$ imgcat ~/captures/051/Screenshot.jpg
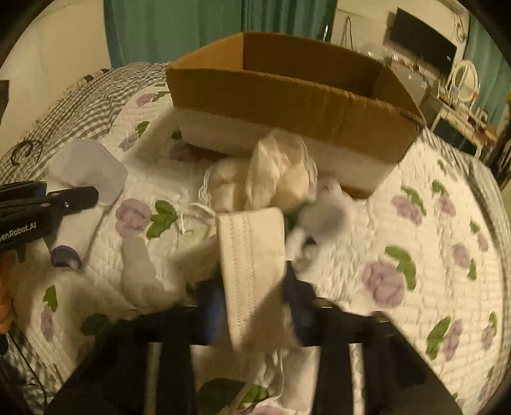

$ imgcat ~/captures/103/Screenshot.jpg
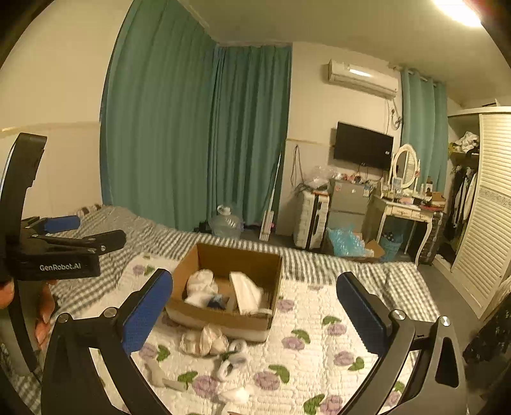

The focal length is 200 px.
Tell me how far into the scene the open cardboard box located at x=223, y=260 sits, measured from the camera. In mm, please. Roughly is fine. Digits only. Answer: 496
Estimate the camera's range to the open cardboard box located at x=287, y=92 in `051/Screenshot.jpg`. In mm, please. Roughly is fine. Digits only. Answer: 114
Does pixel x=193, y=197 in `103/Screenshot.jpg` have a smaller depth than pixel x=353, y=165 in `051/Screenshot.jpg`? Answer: No
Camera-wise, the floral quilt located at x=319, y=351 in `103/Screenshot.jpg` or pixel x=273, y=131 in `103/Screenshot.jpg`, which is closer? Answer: floral quilt located at x=319, y=351 in `103/Screenshot.jpg`
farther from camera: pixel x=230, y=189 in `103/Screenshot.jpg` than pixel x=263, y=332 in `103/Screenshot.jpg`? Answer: Yes
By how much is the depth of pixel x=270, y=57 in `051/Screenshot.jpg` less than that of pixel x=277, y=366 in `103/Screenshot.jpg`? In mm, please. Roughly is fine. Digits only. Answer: 58
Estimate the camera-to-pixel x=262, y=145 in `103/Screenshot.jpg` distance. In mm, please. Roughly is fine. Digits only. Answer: 2270
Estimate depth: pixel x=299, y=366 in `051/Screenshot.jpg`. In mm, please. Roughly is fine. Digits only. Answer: 103
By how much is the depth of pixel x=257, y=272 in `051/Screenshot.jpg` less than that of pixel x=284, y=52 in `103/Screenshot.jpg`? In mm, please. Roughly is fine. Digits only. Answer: 1717
